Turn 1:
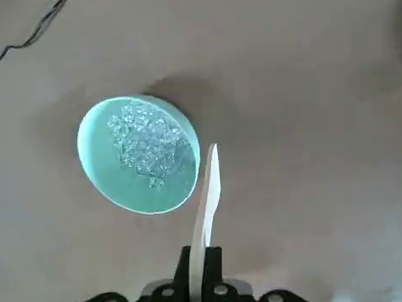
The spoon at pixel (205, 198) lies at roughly 19 centimeters from the camera.
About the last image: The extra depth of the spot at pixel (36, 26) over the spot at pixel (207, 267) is 44 centimeters.
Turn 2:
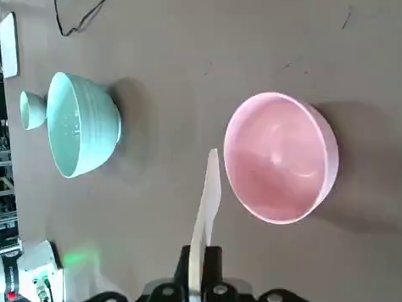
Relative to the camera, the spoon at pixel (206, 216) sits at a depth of 16 centimeters.
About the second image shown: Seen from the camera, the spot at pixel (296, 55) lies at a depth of 33 centimeters.
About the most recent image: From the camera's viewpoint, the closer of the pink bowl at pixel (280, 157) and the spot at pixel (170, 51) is the pink bowl at pixel (280, 157).
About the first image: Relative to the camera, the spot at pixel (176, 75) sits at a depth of 53 centimeters.
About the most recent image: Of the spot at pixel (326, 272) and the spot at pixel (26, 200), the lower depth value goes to the spot at pixel (326, 272).
